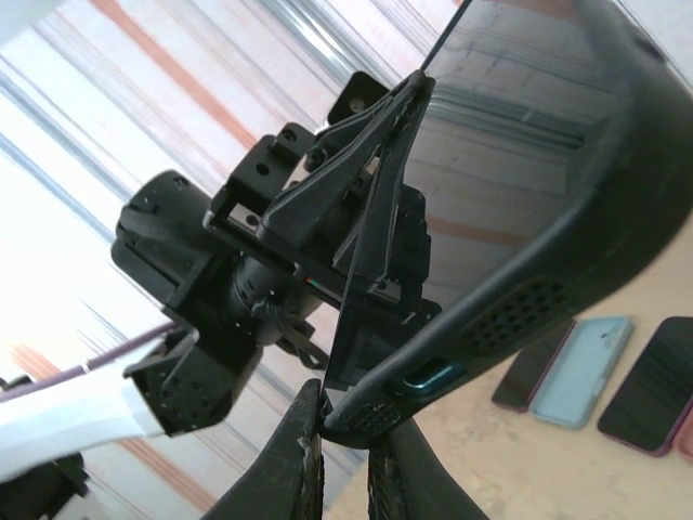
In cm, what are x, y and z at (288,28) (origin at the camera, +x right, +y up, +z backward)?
(-10.9, 45.1, -83.6)

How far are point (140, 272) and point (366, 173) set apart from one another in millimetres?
169

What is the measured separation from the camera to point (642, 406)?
0.40 m

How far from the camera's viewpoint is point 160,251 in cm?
25.3

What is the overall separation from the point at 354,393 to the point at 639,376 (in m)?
0.47

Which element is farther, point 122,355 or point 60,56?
point 60,56

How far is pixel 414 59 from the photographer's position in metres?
0.74

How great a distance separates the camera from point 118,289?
0.73 metres

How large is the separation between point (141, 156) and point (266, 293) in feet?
2.14

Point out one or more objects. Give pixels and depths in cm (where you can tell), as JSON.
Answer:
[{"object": "light blue case", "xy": [579, 369], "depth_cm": 49.1}, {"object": "thin glass screen", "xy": [487, 141]}]

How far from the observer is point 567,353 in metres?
0.53

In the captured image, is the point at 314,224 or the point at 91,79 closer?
the point at 314,224

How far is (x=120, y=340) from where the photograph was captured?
72.3 centimetres

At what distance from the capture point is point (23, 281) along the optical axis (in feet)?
2.28

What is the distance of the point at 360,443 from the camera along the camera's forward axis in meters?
0.08

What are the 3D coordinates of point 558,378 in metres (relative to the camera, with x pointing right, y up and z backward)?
(0.257, -0.146, -0.509)

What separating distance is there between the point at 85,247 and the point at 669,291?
2.789 feet

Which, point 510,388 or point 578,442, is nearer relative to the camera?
point 578,442
